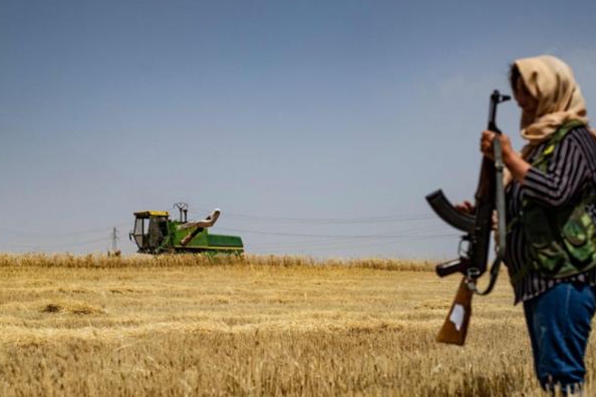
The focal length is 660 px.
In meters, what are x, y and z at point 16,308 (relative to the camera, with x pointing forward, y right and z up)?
(12.71, -5.34, -2.09)

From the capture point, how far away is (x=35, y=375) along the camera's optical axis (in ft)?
18.9

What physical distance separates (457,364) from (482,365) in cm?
25

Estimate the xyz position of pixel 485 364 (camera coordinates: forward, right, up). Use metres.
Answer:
(5.89, 1.68, -1.49)

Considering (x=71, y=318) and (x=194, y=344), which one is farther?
(x=71, y=318)

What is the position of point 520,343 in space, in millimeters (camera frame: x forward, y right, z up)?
(7994, 2705, -1765)

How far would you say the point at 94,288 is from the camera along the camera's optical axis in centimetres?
1679

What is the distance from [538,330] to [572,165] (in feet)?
2.71

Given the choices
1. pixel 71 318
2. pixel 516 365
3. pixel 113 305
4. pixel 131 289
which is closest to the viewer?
pixel 516 365

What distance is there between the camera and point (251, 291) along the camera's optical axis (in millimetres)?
17886

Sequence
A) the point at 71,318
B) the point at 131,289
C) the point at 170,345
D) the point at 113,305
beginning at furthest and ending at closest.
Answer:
the point at 131,289
the point at 113,305
the point at 71,318
the point at 170,345

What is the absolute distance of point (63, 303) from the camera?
502 inches

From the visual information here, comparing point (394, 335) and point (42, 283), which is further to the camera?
point (42, 283)

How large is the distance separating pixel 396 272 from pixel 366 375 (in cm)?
2437

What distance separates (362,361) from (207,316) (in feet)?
19.8

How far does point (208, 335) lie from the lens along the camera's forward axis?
9123 mm

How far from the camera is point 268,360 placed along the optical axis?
19.8 ft

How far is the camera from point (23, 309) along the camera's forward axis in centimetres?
1262

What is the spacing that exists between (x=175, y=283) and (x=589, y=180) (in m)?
17.7

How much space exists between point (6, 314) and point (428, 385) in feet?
31.5

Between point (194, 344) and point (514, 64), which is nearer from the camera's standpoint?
point (514, 64)

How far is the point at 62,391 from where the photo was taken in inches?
194

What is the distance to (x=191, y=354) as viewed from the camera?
683 cm
